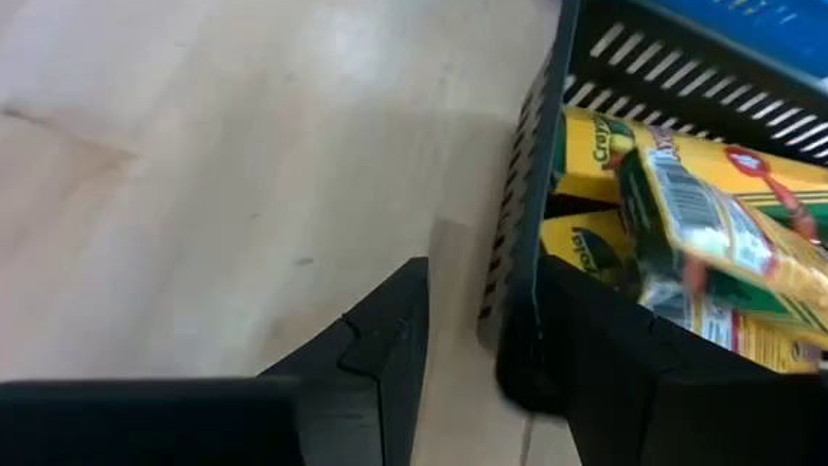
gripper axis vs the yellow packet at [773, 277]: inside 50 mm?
No
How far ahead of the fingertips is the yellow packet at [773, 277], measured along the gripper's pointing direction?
The yellow packet at [773, 277]: 1.4 cm.
